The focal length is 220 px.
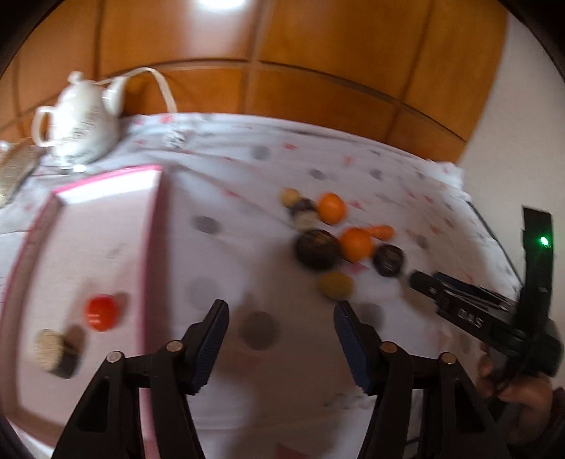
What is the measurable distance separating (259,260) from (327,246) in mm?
64

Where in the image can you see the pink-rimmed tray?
(152,226)

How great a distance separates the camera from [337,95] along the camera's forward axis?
402 millimetres

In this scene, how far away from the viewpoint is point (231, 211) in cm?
23.4

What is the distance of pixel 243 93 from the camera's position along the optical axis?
383 mm

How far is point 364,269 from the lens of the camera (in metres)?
0.221

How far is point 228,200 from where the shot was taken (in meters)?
0.245

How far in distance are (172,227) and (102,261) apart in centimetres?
8.3

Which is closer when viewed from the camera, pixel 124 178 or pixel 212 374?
pixel 212 374

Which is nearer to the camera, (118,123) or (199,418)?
(199,418)

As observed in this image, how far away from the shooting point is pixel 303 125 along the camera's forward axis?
1.452 ft

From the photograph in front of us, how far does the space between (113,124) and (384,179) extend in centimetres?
55.0

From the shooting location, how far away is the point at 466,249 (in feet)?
0.990

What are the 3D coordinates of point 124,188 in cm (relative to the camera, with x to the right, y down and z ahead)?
(-20.3, -7.5, 22.1)

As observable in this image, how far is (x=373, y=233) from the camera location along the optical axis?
25.6cm

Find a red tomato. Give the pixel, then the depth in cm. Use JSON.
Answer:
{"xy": [102, 312], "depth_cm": 11.0}

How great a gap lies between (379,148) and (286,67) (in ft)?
1.027

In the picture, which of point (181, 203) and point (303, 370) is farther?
point (181, 203)

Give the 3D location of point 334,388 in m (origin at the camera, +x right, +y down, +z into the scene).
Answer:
(0.040, 0.105, 0.131)
